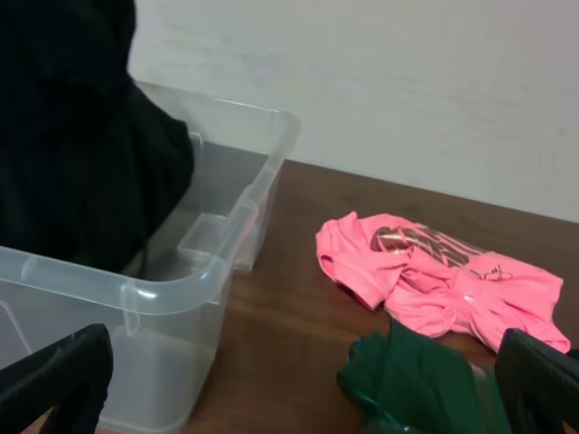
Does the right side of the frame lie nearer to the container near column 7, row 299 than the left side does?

no

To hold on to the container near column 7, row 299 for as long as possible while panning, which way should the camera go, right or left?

left

